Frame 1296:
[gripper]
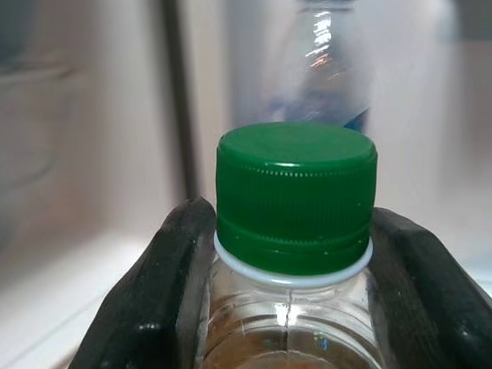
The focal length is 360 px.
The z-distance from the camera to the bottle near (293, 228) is 0.062 metres.
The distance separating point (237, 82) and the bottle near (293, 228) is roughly 0.193 metres.
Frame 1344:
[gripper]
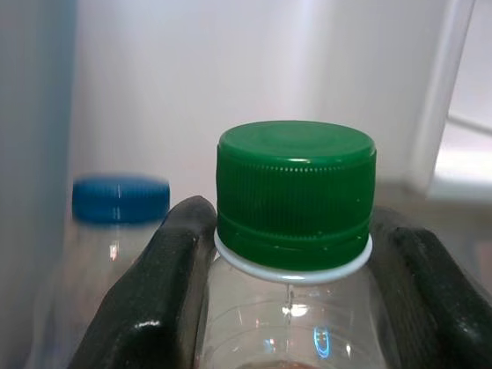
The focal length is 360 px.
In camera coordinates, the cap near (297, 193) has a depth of 0.059 metres.
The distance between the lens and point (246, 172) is 0.063 metres.
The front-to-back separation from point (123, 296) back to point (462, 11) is 0.107 metres.
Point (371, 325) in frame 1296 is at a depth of 0.073 metres.
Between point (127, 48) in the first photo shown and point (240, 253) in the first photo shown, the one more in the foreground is point (240, 253) in the first photo shown.
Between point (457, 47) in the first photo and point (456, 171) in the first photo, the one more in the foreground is point (457, 47) in the first photo.
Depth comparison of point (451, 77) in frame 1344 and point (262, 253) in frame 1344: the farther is point (451, 77) in frame 1344.
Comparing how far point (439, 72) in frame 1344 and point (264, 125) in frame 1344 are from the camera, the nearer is point (264, 125) in frame 1344.
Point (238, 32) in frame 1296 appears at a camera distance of 0.230 metres.
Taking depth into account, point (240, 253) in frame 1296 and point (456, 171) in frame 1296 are 0.219 metres apart.
